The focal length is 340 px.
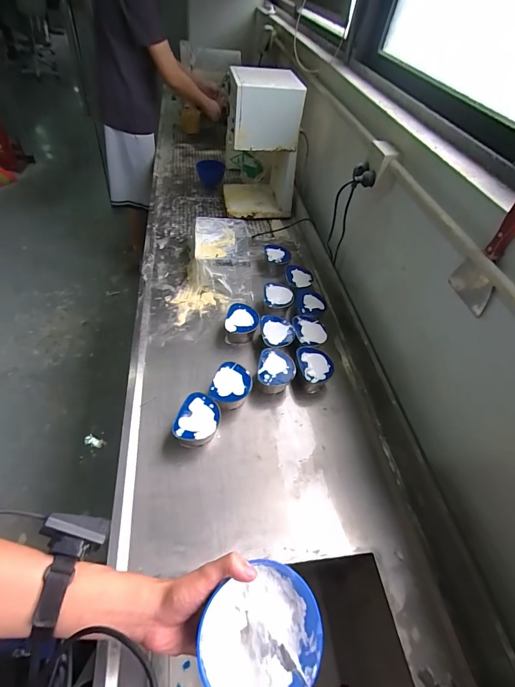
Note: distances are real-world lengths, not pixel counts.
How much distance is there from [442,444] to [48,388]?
1.665 metres

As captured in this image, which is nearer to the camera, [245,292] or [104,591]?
[104,591]

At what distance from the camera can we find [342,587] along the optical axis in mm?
829

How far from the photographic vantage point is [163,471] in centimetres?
71.2

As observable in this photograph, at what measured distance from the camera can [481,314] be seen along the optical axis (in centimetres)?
60.0

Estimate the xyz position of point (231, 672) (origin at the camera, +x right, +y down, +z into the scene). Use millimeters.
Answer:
(-28, 337, 364)

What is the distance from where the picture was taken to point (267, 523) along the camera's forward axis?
67.1 centimetres

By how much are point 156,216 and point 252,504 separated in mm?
1101

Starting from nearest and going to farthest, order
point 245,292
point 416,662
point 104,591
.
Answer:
point 104,591 → point 416,662 → point 245,292

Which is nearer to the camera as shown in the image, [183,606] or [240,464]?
[183,606]

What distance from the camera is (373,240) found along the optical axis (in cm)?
92.6

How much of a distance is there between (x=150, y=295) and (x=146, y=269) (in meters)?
0.126

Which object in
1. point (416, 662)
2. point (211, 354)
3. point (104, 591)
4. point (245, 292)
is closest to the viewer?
point (104, 591)

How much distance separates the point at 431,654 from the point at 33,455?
1.555 metres

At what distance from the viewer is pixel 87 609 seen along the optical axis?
0.349 meters

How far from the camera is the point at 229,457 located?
0.738 meters

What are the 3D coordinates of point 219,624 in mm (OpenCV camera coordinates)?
(-43, 310, 389)

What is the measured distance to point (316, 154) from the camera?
1170 mm

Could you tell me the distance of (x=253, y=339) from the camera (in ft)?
3.095

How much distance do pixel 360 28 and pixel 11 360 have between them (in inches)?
79.70

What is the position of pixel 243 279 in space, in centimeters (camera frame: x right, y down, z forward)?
(-4.8, -20.6, 107.1)

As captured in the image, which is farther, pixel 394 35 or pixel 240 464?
pixel 394 35

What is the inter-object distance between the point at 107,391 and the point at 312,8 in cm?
173.7
